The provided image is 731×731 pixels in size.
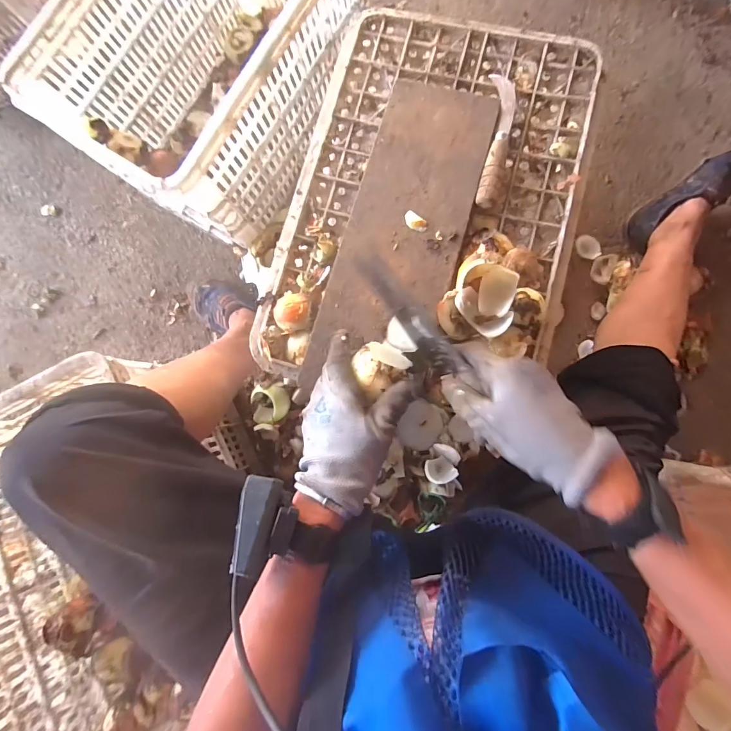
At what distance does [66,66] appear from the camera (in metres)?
0.574

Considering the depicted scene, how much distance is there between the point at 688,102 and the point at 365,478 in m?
0.956

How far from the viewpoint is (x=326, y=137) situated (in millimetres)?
469

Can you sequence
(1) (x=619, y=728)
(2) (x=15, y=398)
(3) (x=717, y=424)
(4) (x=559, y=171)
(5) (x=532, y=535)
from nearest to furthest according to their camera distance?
(1) (x=619, y=728), (5) (x=532, y=535), (4) (x=559, y=171), (2) (x=15, y=398), (3) (x=717, y=424)

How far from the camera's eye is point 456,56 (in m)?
0.453

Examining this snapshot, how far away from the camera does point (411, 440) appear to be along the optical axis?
1.370 ft

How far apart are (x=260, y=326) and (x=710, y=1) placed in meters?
1.078

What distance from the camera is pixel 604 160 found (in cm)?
70.7

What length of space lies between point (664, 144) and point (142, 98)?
100.7cm

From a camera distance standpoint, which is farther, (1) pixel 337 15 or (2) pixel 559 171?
(1) pixel 337 15

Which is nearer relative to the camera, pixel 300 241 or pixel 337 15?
pixel 300 241

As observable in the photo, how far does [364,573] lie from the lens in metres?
0.377

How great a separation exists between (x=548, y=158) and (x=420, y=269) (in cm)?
21.2

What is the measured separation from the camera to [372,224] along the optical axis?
44.2cm

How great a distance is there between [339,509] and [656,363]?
43.9cm

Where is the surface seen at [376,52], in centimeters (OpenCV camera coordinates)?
(1.5, -41.7, 46.9)

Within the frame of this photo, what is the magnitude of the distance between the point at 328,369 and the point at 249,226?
1.515 ft

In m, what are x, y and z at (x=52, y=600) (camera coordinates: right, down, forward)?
(-0.467, 0.347, 0.623)

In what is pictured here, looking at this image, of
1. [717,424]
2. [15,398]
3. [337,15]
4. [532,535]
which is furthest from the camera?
[717,424]

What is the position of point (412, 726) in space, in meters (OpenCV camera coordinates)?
(0.031, 0.229, 0.265)

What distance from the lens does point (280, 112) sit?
58.7 cm

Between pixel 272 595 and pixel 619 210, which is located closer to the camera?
pixel 272 595

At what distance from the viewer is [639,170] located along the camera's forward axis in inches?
27.13
